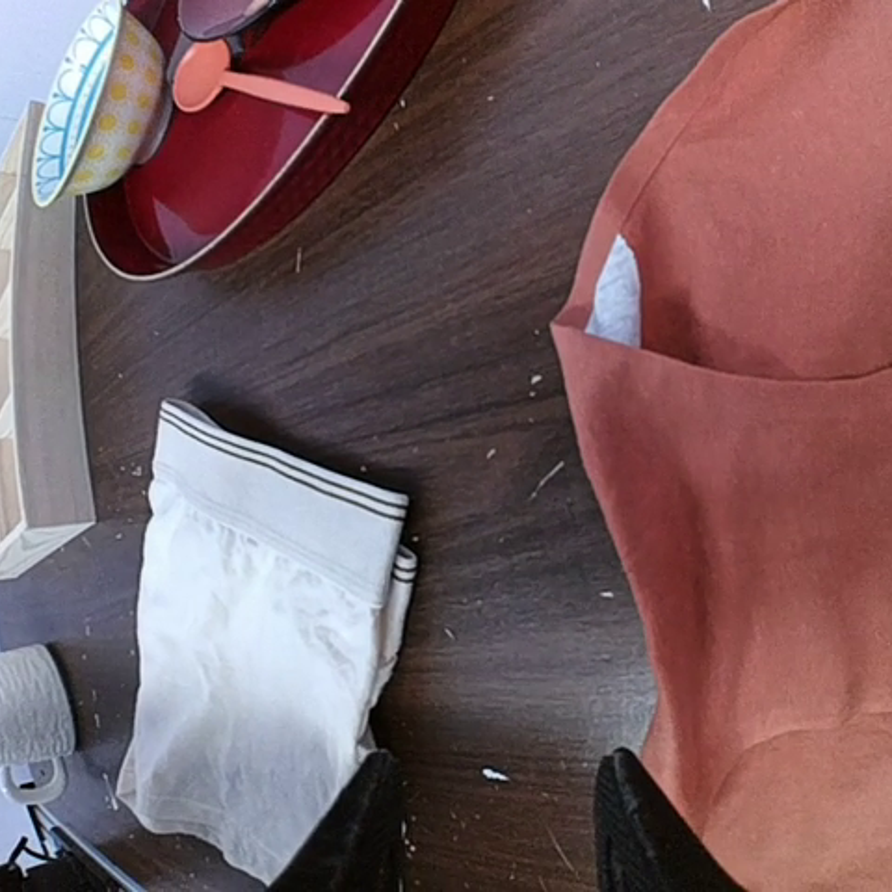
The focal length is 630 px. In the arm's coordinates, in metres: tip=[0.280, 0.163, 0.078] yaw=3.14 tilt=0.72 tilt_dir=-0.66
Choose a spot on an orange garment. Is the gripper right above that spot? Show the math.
Orange garment: pixel (816, 324)
Spot straight below the gripper: (657, 656)
Offset right in the image ≈ 0.041 m
Offset up in the image ≈ 0.077 m
Image right, in the arm's axes = (cos(yaw), sin(yaw)) = (cos(3.14), sin(3.14)) = (-1.000, 0.002)
Image up, in the arm's axes = (-sin(yaw), cos(yaw)) = (-0.002, -1.000)
Move = offset right * image right + offset up * image up = 0.041 * (-1.000, 0.002) + 0.077 * (-0.002, -1.000) = (-0.041, -0.077) m
New position = tip + move = (0.280, 0.163) + (-0.041, -0.077) = (0.239, 0.086) m
Length of the move = sqrt((-0.041)^2 + (-0.077)^2) = 0.087 m
Lined up (within 0.02 m)? 0.087 >= 0.02, so no
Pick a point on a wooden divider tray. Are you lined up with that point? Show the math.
Wooden divider tray: pixel (26, 500)
Spot straight below the gripper: (657, 656)
Offset right in the image ≈ -0.351 m
Offset up in the image ≈ 0.027 m
Image right, in the arm's axes = (cos(yaw), sin(yaw)) = (cos(3.14), sin(3.14)) = (-1.000, 0.002)
Image up, in the arm's axes = (-sin(yaw), cos(yaw)) = (-0.002, -1.000)
Move = offset right * image right + offset up * image up = -0.351 * (-1.000, 0.002) + 0.027 * (-0.002, -1.000) = (0.351, -0.028) m
New position = tip + move = (0.280, 0.163) + (0.351, -0.028) = (0.631, 0.135) m
Length of the move = sqrt(0.351^2 + (-0.028)^2) = 0.352 m
Lined up (within 0.02 m)? 0.352 >= 0.02, so no
